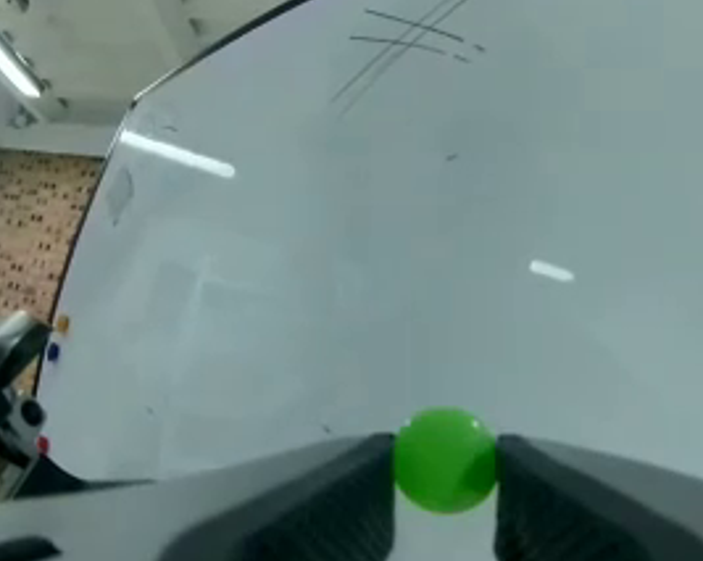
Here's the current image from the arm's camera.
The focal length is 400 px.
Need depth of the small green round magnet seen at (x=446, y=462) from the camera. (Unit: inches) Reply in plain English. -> Looks like 4.3 in.
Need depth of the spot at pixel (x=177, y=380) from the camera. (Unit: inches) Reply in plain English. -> Looks like 13.2 in.
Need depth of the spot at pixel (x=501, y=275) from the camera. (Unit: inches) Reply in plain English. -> Looks like 7.6 in.
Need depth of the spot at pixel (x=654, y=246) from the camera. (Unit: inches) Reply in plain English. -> Looks like 5.8 in.
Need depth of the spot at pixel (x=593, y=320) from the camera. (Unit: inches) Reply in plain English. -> Looks like 6.2 in.
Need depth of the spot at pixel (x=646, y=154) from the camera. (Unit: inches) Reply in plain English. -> Looks like 6.3 in.
